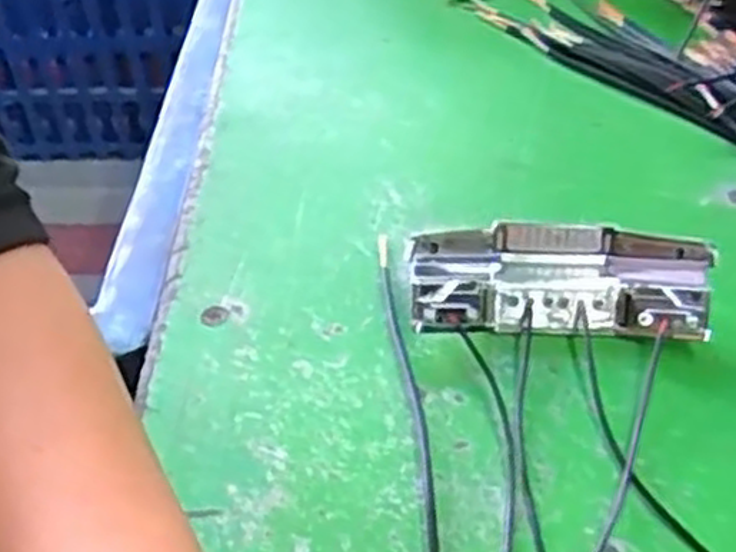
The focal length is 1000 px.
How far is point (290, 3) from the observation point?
0.51 meters

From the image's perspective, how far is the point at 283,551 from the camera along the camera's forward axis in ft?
0.92

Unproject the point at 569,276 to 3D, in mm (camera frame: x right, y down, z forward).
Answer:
(68, 0, 338)

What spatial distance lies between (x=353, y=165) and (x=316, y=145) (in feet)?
0.07

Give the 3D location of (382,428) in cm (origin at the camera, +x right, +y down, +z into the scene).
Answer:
(0.4, 4.7, 30.9)

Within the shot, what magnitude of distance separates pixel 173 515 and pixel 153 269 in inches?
7.24

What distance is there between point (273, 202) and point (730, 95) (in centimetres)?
19.3

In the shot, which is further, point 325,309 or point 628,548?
point 325,309

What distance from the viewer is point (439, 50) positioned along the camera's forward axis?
1.554ft

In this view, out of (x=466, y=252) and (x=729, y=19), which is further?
(x=729, y=19)

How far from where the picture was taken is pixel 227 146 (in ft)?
1.37

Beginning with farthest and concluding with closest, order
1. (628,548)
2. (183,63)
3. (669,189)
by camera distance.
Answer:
(183,63), (669,189), (628,548)

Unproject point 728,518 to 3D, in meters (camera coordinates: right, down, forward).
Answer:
(0.103, 0.069, 0.282)

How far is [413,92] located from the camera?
0.45 meters

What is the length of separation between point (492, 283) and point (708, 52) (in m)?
0.19

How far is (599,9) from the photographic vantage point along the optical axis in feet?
1.60

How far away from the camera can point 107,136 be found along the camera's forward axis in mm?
1090

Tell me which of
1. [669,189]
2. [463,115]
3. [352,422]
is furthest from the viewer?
[463,115]

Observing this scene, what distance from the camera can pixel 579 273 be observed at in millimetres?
338

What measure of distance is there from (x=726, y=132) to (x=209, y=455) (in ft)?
0.81

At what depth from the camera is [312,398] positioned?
1.047 feet

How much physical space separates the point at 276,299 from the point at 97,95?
771 millimetres

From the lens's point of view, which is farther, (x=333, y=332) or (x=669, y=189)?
(x=669, y=189)
